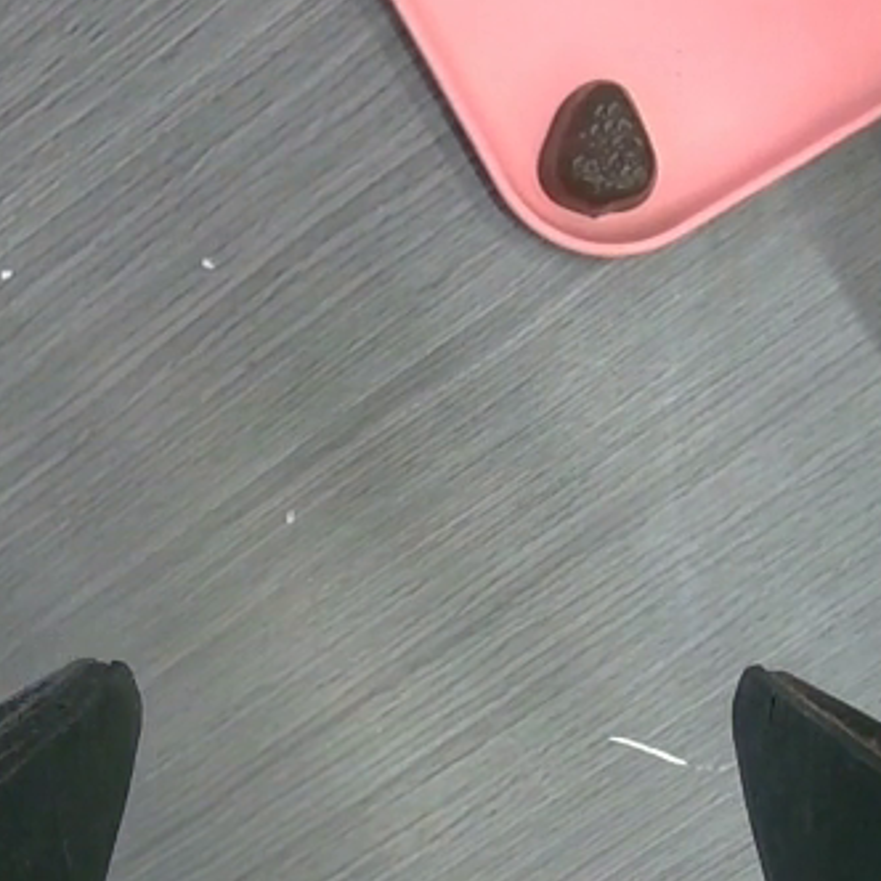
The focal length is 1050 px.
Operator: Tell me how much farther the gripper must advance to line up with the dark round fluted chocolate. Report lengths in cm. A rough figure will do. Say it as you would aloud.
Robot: sixteen centimetres
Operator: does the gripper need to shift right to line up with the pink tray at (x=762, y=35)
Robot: yes
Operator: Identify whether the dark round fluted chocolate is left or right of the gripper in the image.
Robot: right
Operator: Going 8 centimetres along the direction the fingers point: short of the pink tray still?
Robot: yes
